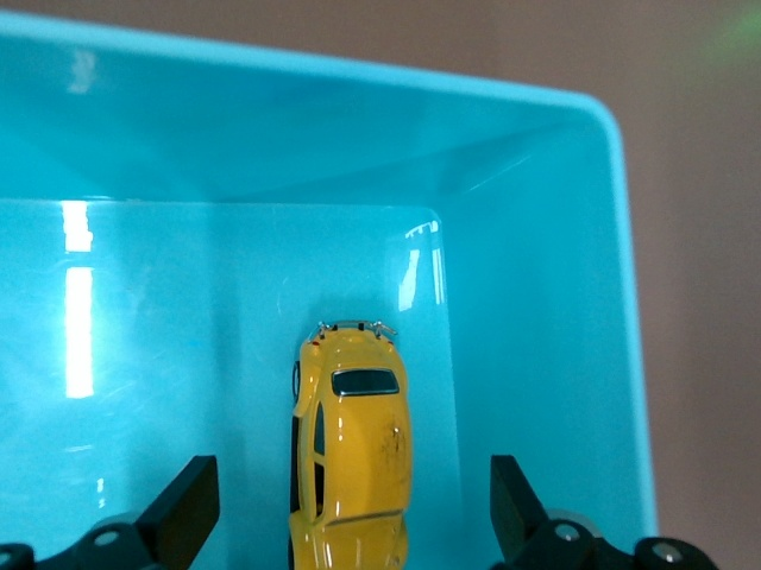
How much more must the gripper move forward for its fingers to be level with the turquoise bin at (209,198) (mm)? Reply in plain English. In the gripper's forward direction, the gap from the tips to the turquoise bin at (209,198) measures 25 mm.
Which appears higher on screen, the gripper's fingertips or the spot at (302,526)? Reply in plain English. The gripper's fingertips are higher in the picture.
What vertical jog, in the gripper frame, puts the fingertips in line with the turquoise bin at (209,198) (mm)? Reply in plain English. The gripper's vertical error to the turquoise bin at (209,198), expressed in its own frame, is 96 mm up.
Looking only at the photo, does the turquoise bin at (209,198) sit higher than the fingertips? Yes.
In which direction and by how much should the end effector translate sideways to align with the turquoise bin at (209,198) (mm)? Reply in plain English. To be in line with the turquoise bin at (209,198), the fingertips should slide 58 mm to the left.
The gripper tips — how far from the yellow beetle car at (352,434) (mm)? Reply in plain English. Right now, the yellow beetle car at (352,434) is 13 mm from the gripper tips.
